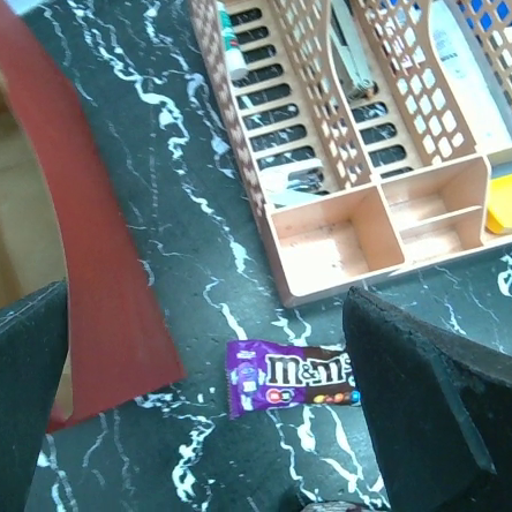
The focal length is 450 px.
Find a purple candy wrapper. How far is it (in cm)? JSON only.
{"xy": [270, 374], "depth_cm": 35.5}
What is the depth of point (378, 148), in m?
0.421
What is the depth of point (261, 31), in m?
0.463
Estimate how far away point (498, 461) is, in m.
0.068
